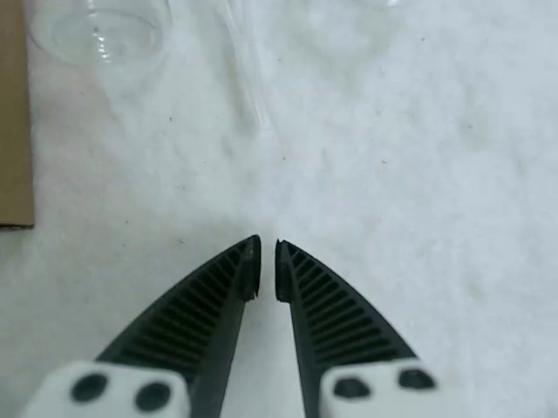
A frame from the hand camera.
Pixel (362, 318) — depth? Measure in inches. No need to be exact. Format: JSON

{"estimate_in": 4}

What's the distance from my viewpoint to pixel (165, 161)? Measure in inches. No need to be exact. Format: JSON

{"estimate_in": 7}

camera distance: pixel (506, 374) less than pixel (94, 385)? Format: JSON

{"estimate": false}

Can you tell how far pixel (189, 19) is from the camera? Measure in inches. No need to be exact. Format: JSON

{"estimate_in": 8}

does pixel (179, 246) exceed 6 inches in distance from the camera
Format: JSON

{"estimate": true}

